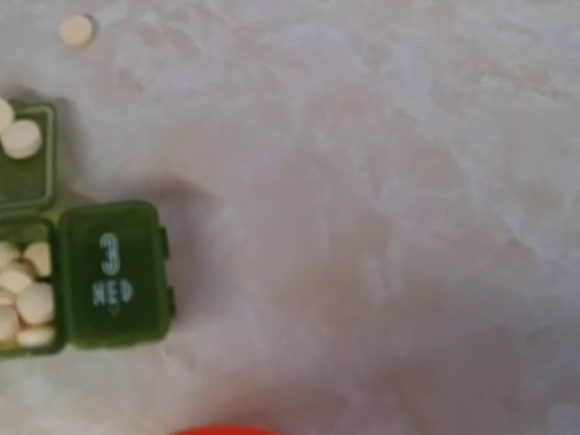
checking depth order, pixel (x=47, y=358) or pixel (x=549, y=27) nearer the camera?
Pixel (x=47, y=358).
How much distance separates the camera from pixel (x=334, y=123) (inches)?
Approximately 9.7 inches.
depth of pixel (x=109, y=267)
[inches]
Approximately 7.9 inches.
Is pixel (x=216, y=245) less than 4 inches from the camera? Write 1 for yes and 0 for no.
0
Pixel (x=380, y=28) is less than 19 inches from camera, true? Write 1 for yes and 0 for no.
1
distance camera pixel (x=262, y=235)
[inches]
Approximately 9.2 inches.
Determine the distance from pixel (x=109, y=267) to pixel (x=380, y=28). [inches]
Approximately 5.0 inches.
